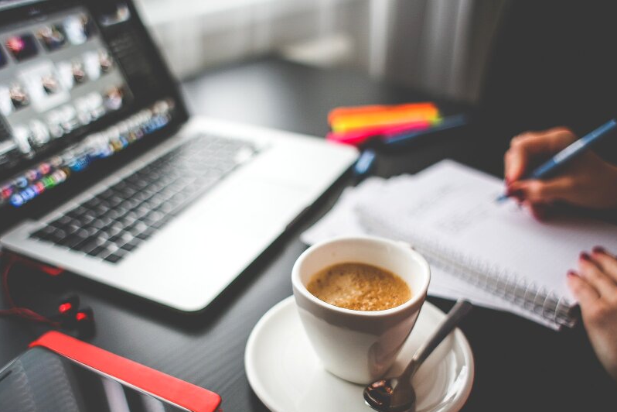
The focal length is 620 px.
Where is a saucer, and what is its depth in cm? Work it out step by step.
Pixel: (342, 398)
Edge pixels: (245, 370), (468, 393)
Apparent size = sqrt((468 - 245)^2 + (393 - 370)^2) = 224 px
Actual size: about 13.5 cm
Distance = focal length * actual size / apparent size = 620 * 13.5 / 224 = 37.4 cm
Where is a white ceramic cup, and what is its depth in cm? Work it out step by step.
Pixel: (355, 327)
Edge pixels: (349, 380), (370, 238)
Apparent size = sqrt((370 - 349)^2 + (380 - 238)^2) = 144 px
Actual size: about 8.4 cm
Distance = focal length * actual size / apparent size = 620 * 8.4 / 144 = 36.2 cm
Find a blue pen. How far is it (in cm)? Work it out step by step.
Pixel: (568, 152)
Edge pixels: (495, 200), (616, 120)
Apparent size = sqrt((616 - 495)^2 + (200 - 120)^2) = 145 px
Actual size: about 12.2 cm
Distance = focal length * actual size / apparent size = 620 * 12.2 / 145 = 52.2 cm
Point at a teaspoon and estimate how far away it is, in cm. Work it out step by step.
Pixel: (401, 384)
Edge pixels: (377, 410), (468, 301)
Apparent size = sqrt((468 - 377)^2 + (410 - 301)^2) = 142 px
Actual size: about 8.4 cm
Distance = focal length * actual size / apparent size = 620 * 8.4 / 142 = 36.7 cm
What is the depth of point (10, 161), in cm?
51.6
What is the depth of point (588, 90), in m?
0.756
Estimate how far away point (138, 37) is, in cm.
63.3
